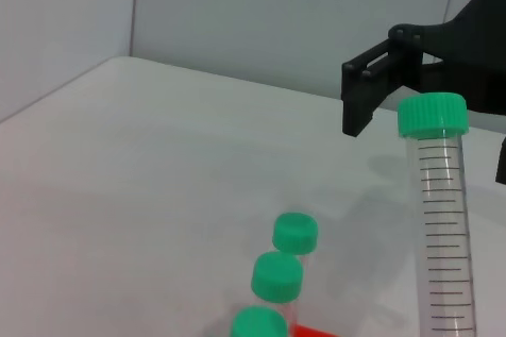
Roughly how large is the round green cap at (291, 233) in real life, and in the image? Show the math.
Physical size ≈ 2.1 cm
Endpoints: (273, 233), (318, 233)
Size in pixels = 318 - 273 = 45 px
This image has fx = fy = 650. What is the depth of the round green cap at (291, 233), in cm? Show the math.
Depth = focal length * physical size / size in pixels = 650 * 2.1 / 45 = 30.3 cm
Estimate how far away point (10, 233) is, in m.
0.45
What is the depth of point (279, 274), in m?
0.26
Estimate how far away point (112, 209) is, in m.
0.50
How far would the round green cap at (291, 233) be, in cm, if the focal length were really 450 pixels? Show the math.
Depth = focal length * physical size / size in pixels = 450 * 2.1 / 45 = 21.0 cm
